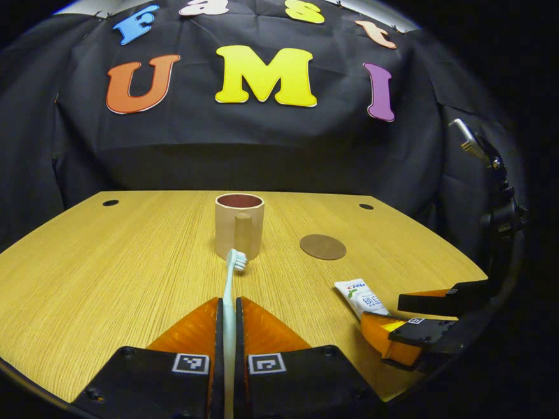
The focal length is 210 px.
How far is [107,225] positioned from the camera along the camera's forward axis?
0.317 m

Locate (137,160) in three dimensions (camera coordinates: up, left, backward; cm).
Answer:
(19.7, 46.2, -54.5)

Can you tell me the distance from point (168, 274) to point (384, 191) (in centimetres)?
81.4

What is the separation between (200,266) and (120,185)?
0.582 meters

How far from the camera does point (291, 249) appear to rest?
1.102ft

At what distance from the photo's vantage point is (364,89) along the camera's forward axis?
59.1cm

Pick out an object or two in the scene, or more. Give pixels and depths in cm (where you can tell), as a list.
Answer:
- pale green toothbrush [236, 260]
- beige cup [238, 226]: 25.2 cm
- coaster [323, 246]: 35.5 cm
- wooden desktop [81, 270]: 17.7 cm

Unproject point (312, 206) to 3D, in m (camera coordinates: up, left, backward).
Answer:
(0.009, -0.093, -0.562)

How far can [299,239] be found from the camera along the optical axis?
37.3 cm

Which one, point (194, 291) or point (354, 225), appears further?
point (354, 225)

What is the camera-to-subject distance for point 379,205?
655 millimetres

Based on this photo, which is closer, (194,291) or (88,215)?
(194,291)

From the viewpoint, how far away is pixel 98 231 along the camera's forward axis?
0.284 meters

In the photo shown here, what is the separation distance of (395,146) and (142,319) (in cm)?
95.3

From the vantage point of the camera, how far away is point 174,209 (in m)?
0.449

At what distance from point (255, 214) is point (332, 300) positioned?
0.162 meters

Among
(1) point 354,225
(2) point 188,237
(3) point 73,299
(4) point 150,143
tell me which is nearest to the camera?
(3) point 73,299

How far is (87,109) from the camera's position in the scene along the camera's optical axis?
0.398 m
